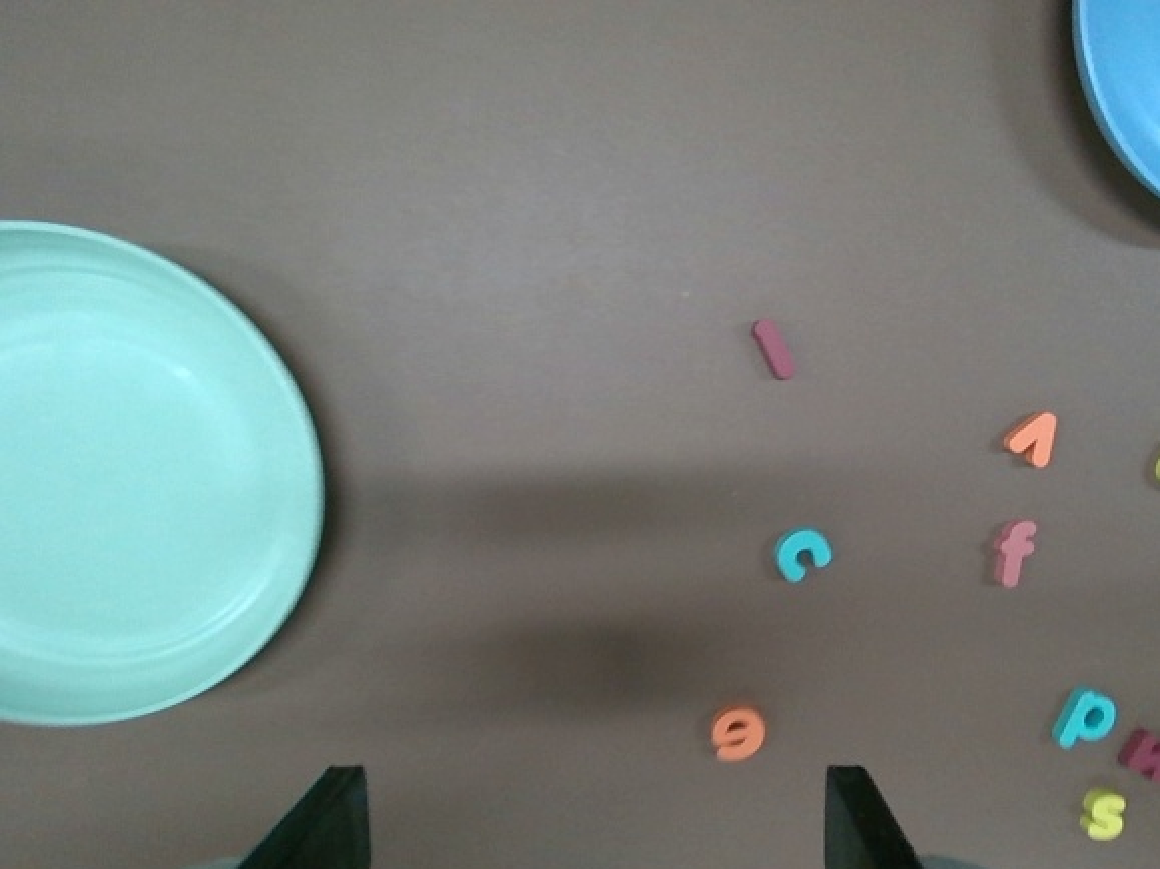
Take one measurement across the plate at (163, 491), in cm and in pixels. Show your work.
True size: about 18.0 cm
Opposite edges: (161, 259), (161, 707)
Size in pixels = 707 - 259 = 448 px
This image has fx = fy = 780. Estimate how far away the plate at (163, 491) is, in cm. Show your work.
Distance = focal length * true size / size in pixels = 780 * 18.0 / 448 = 31.3 cm
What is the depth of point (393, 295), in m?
0.328
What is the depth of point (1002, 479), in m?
0.375
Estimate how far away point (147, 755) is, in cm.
34.2
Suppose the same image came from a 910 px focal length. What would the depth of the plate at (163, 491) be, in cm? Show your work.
Distance = focal length * true size / size in pixels = 910 * 18.0 / 448 = 36.6 cm
